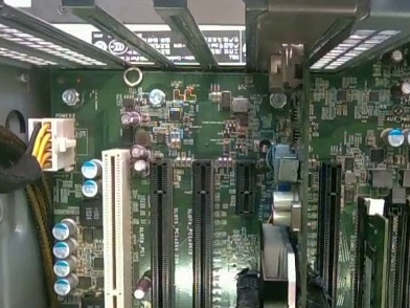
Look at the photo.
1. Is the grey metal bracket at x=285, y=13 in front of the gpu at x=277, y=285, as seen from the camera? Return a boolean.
true
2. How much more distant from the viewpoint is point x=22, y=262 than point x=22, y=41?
approximately 2.5 in
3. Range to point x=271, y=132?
approximately 7.8 in
